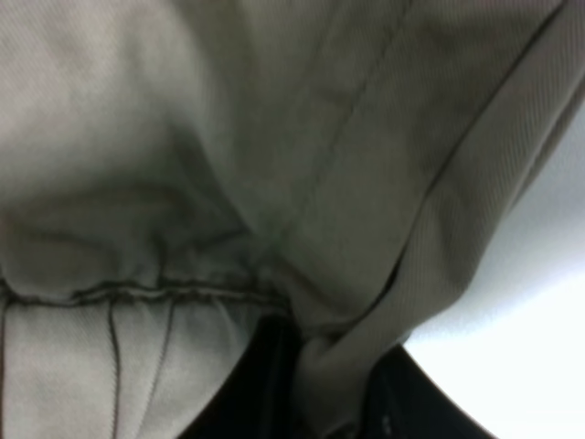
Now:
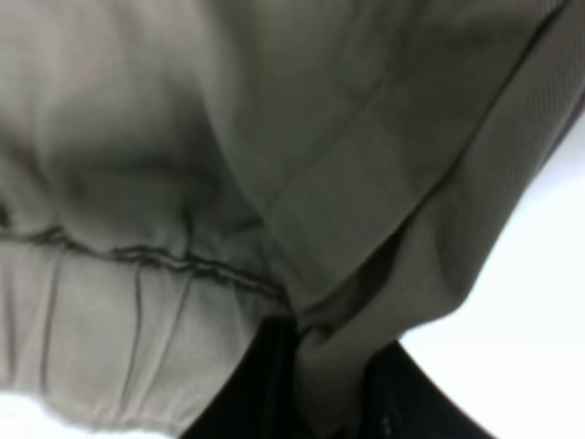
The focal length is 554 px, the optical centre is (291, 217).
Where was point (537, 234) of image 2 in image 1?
out of view
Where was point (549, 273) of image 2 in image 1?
out of view
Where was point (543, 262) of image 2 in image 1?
out of view
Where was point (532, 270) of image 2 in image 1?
out of view
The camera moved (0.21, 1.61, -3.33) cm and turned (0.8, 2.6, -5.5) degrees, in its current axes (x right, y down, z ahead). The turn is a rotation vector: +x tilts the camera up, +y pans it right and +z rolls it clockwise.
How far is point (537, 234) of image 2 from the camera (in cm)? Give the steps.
In image 1: out of view, so can't triangulate
Depth by eye ≈ 15.2 cm
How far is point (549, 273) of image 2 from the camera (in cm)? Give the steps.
In image 1: out of view, so can't triangulate
Depth by eye ≈ 15.8 cm
